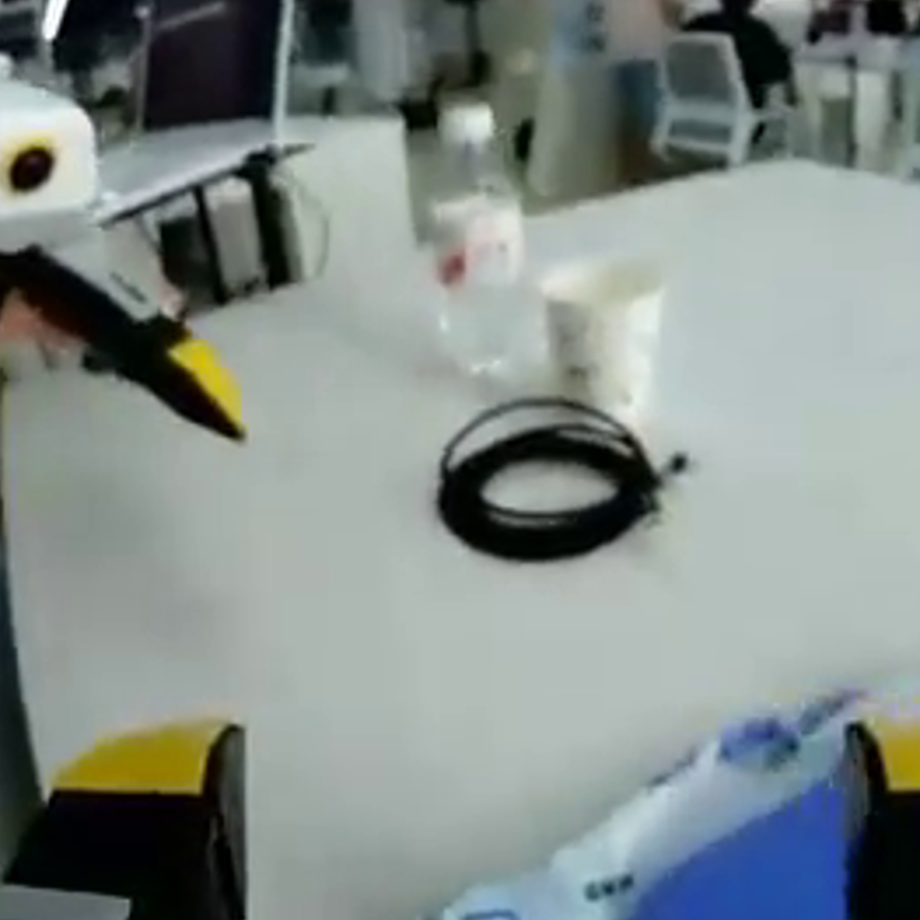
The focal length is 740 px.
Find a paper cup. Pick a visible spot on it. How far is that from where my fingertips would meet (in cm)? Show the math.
Where the fingertips would meet: pixel (598, 711), depth: about 12.8 cm
Paper cup: pixel (603, 334), depth: about 39.9 cm
Forward = object depth - fingertip depth = 39.9 - 12.8 = 27.1 cm
Right of the fingertips: about 2.5 cm
Down from the fingertips: about -9.6 cm
Distance = sqrt(forward^2 + right^2 + down^2) = sqrt(27.1^2 + 2.5^2 + (-9.6)^2) = 28.9 cm
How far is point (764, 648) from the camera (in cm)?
27.1
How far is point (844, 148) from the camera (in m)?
3.440
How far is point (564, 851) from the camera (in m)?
0.190
